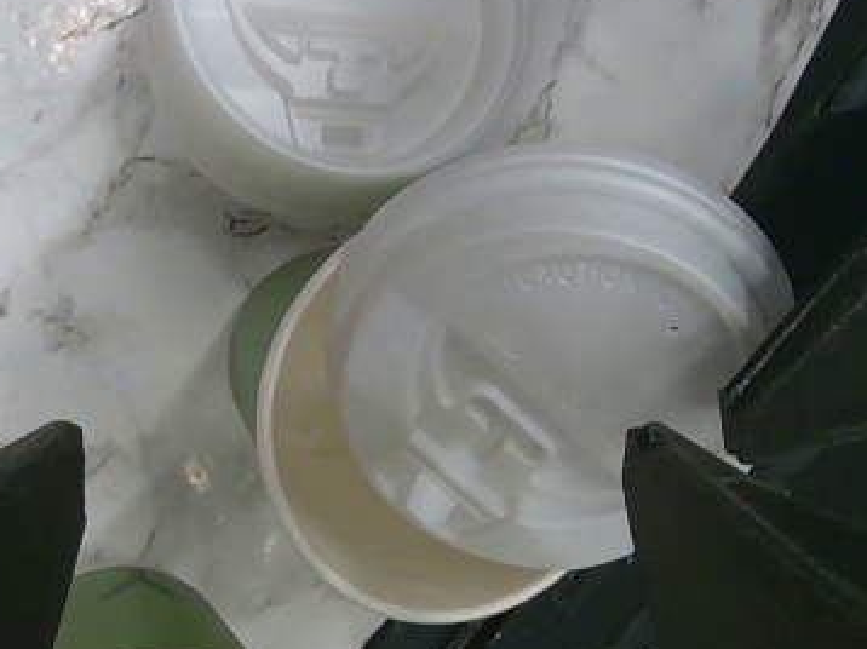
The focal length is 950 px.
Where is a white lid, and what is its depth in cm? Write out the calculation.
Position in the image: (546, 301)
Edge pixels: (440, 535), (625, 159)
Span in pixels = √((625 − 440)² + (535 − 159)²) = 419 px
True span ≈ 7.5 cm
Distance from the camera = focal length × true span / span in pixels = 950 × 7.5 / 419 = 17.0 cm
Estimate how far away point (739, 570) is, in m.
0.100
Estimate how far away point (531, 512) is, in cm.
17.3
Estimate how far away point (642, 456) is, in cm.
14.0
